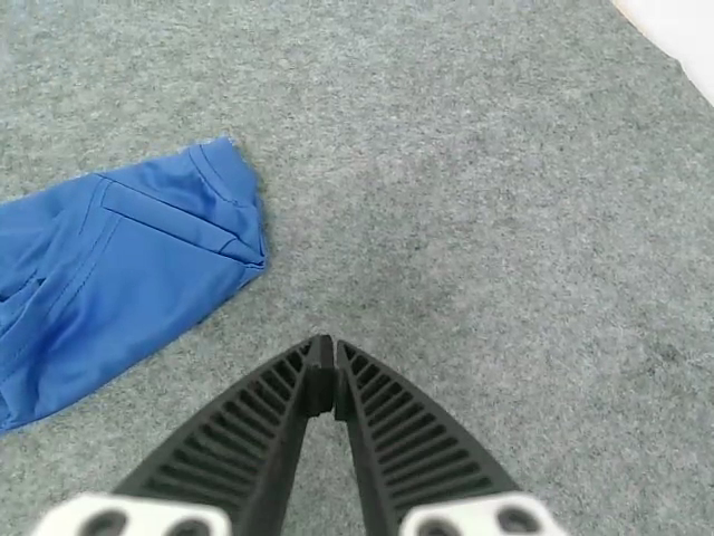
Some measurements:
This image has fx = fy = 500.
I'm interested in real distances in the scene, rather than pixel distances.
Compute the norm of the vector from the point at x=146, y=86 to the point at x=238, y=223. Answer: 13.9 cm
Give an estimate of the distance between the point at x=604, y=50 and the point at x=454, y=509. Answer: 46.2 cm
Tell me how far into the scene the point at x=454, y=509 sits, measured from the camera. Answer: 7.4 cm
Could you work out the distance between the point at x=160, y=277 and the point at x=117, y=296? Answer: 2.4 cm
How far does the point at x=146, y=86 lie from the point of view of this shot? Answer: 35.8 cm
So is the point at x=160, y=277 further from the camera than 50 cm, would you say? (Y/N) Answer: N
Which one is less deep in the scene, the point at x=626, y=431 or the point at x=604, y=50? Answer: the point at x=626, y=431
